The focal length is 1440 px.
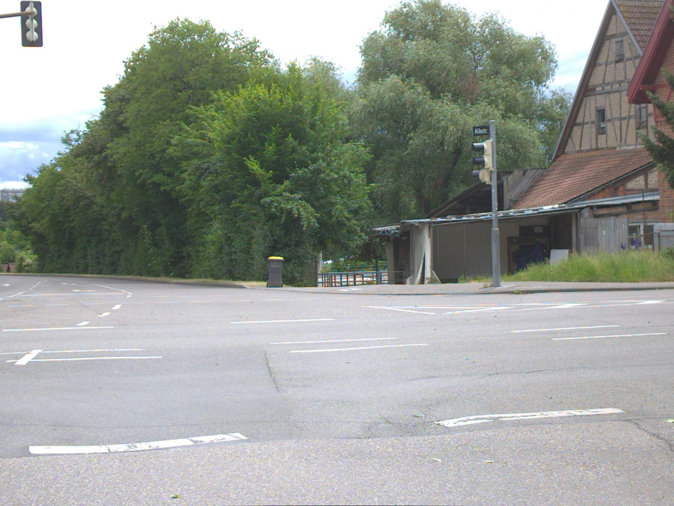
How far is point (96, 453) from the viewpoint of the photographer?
31.5ft

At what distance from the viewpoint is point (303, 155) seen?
49.0 metres

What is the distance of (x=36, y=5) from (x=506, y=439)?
78.8 feet

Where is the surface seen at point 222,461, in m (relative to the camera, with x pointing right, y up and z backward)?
(-0.71, -1.29, -9.02)

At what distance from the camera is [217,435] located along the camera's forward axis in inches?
404

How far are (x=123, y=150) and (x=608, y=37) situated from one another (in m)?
25.3

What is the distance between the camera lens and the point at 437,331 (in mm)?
18182

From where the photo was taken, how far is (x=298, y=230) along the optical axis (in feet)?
158

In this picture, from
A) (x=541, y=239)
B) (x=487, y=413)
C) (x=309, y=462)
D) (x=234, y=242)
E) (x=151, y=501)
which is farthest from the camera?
(x=234, y=242)

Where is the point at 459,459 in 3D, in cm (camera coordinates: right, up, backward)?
(76, -127, -895)

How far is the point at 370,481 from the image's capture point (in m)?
8.31

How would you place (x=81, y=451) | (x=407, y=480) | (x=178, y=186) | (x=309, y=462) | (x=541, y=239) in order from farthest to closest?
(x=178, y=186) → (x=541, y=239) → (x=81, y=451) → (x=309, y=462) → (x=407, y=480)

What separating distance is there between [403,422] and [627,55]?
49937mm

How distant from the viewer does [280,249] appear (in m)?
47.9

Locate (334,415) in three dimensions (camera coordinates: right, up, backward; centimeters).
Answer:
(-2, -124, -1103)

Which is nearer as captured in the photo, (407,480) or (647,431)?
(407,480)

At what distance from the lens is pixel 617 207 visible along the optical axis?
166 ft

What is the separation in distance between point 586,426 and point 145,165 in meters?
67.8

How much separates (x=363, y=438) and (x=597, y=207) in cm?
3999

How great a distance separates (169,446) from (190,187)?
5741 cm

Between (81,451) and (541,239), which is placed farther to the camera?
(541,239)

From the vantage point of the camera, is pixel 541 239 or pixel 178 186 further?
pixel 178 186

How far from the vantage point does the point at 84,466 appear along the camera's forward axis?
29.8 feet
